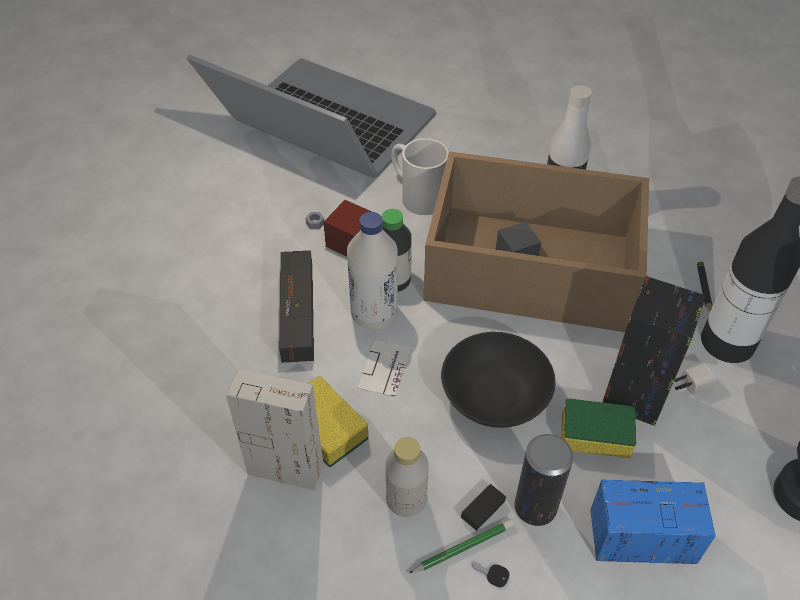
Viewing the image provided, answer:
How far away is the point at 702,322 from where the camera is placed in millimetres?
1262

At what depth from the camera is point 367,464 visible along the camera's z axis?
1.11 meters

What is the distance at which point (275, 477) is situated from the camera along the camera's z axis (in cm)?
108.8

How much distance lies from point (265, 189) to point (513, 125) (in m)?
0.46

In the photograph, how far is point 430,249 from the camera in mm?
1200

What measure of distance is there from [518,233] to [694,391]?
1.118 feet

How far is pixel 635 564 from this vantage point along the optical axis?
3.372 ft

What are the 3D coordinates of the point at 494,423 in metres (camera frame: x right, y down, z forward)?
(0.120, 0.157, 1.103)

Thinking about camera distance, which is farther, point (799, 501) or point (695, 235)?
point (695, 235)

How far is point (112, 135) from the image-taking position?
152.9 cm

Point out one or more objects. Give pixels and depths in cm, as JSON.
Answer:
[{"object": "block", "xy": [483, 507], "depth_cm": 105.8}, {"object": "cube", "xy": [518, 240], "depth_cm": 129.7}]

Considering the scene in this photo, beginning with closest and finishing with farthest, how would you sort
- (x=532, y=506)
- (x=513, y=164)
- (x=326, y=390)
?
1. (x=532, y=506)
2. (x=326, y=390)
3. (x=513, y=164)

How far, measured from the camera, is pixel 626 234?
1363mm

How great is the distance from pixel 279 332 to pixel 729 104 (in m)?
0.95

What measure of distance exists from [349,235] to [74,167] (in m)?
0.52

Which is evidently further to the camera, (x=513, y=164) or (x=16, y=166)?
(x=16, y=166)

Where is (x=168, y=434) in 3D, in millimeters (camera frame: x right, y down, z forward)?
(-304, 177, 1140)

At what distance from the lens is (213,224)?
138.9 centimetres
